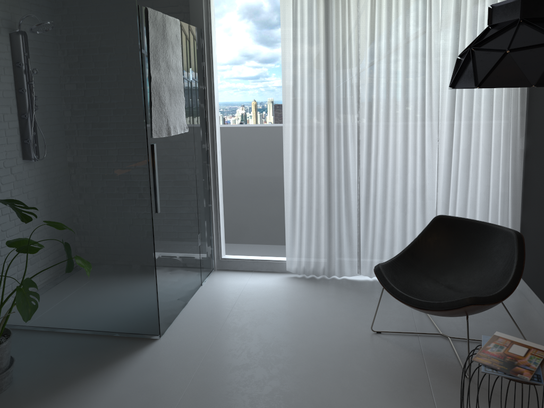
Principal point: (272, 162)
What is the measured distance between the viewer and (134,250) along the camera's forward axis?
300cm

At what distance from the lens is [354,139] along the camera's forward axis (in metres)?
3.76

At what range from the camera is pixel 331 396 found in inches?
96.0

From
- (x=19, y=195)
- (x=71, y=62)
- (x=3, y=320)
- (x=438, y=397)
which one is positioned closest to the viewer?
(x=438, y=397)

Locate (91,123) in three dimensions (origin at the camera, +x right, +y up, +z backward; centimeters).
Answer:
(-112, 24, -292)

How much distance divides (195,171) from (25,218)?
1337mm

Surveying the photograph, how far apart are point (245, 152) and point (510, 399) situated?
2.56 metres

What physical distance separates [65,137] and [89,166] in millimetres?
238

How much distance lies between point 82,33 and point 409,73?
2.34 metres

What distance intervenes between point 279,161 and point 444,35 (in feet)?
5.34

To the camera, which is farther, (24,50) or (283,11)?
(283,11)

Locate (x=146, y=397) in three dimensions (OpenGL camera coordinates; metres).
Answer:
(-0.66, -1.24, -2.47)

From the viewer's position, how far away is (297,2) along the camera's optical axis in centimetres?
367

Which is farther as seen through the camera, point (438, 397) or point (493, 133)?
point (493, 133)

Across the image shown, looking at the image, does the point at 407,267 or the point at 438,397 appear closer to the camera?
the point at 438,397

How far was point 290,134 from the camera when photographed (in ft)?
12.8

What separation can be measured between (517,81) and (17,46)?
2.80 metres

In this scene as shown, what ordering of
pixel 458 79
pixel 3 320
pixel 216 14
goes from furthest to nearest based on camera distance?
pixel 216 14, pixel 3 320, pixel 458 79

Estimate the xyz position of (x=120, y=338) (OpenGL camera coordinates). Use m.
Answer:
(-1.00, -1.16, -3.08)

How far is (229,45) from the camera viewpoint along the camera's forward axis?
396cm

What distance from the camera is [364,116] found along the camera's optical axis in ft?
12.3

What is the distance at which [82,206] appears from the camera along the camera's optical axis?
3018 mm

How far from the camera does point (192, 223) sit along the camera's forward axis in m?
3.66
